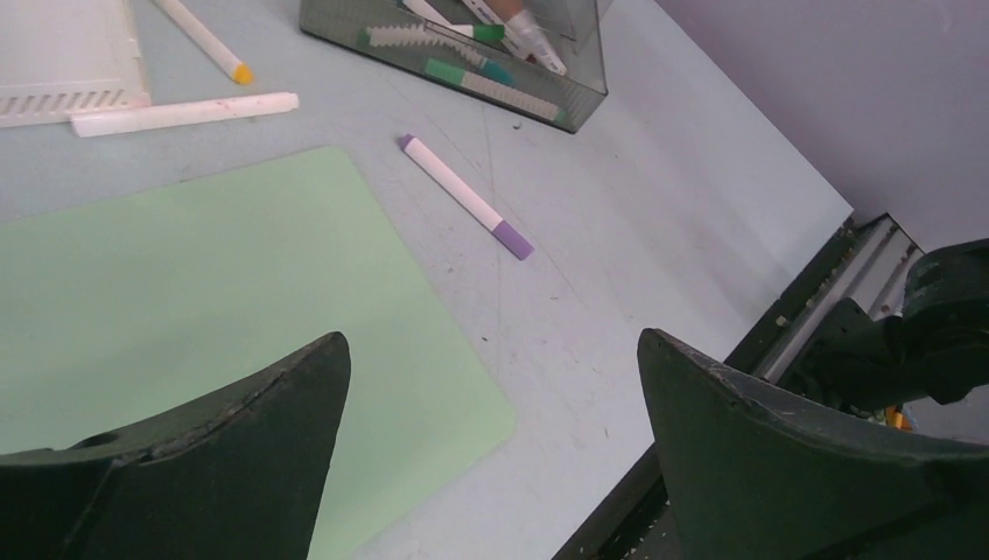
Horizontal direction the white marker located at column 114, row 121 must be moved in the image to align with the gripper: right.
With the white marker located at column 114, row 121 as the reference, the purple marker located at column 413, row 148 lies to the right in the picture.
